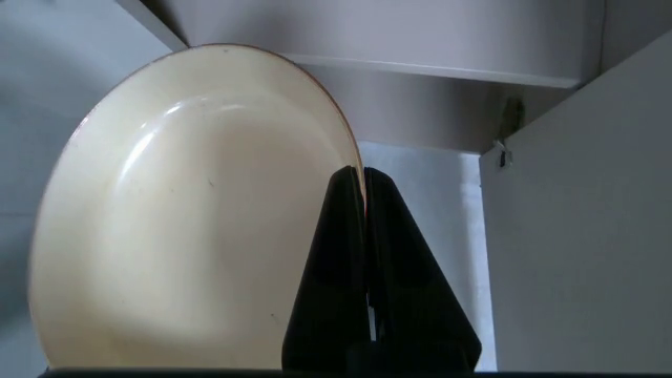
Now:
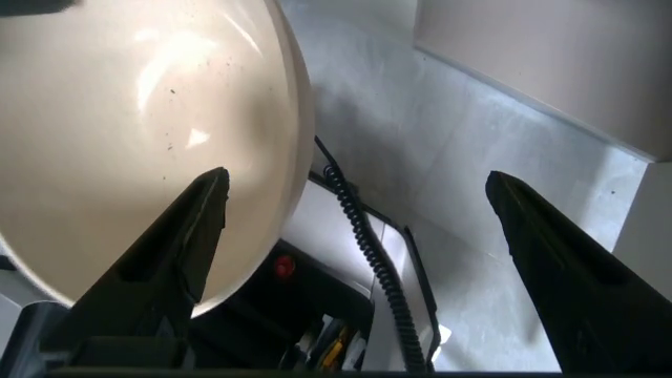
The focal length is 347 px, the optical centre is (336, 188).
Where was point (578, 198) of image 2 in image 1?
[455, 210]
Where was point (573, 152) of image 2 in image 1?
[435, 175]
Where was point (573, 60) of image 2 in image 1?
[391, 113]
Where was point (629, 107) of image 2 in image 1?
[444, 133]
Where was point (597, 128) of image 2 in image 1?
[430, 155]
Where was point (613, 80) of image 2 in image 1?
[424, 118]
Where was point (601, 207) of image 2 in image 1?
[474, 210]
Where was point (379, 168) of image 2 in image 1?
hidden
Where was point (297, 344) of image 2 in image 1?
out of view
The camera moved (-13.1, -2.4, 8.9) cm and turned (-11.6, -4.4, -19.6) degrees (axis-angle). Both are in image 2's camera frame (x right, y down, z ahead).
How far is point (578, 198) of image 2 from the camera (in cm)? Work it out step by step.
Match in image 1: (455, 210)
Lens distortion: small
Without the rotation = (455, 210) rotated by (11.6, 4.4, 19.6) degrees = (482, 185)
Disparity in x = 482 − 578 = -96 px
Pixels from centre = 482 − 336 = 146 px
Depth = (focal length × move right − pixels from centre × move ahead) / disparity = (347 × (-13.1) − 146 × 8.9) / (-96) = (-4545.7 − 1299.4) / (-96) = -5845.1 / (-96) = 60.9 cm
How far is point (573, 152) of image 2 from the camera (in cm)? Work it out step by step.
Match in image 1: (435, 175)
Lens distortion: small
Without the rotation = (435, 175) rotated by (11.6, 4.4, 19.6) degrees = (477, 144)
Disparity in x = 477 − 573 = -96 px
Pixels from centre = 477 − 336 = 141 px
Depth = (focal length × move right − pixels from centre × move ahead) / disparity = (347 × (-13.1) − 141 × 8.9) / (-96) = (-4545.7 − 1254.9) / (-96) = -5800.6 / (-96) = 60.4 cm
